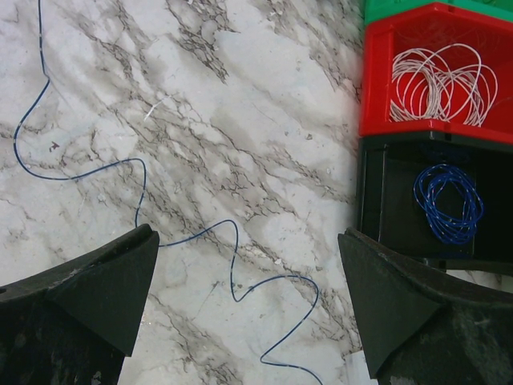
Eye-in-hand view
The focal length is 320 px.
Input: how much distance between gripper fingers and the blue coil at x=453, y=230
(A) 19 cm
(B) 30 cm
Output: B
